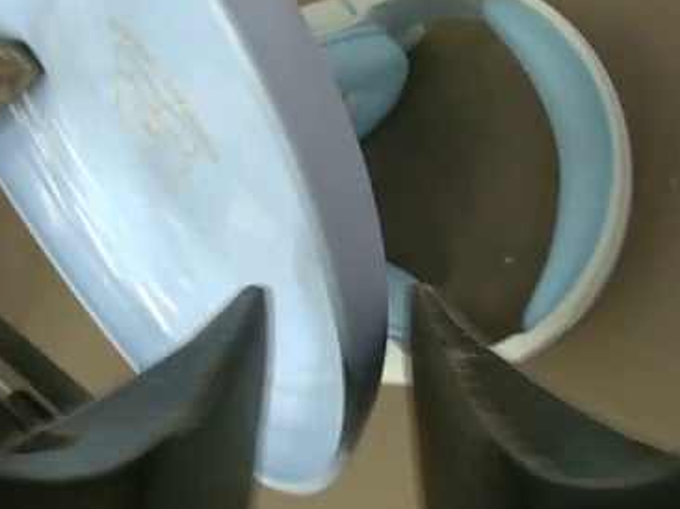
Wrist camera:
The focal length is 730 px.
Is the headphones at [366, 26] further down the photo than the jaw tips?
no

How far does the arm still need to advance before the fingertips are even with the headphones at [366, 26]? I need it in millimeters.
about 192 mm

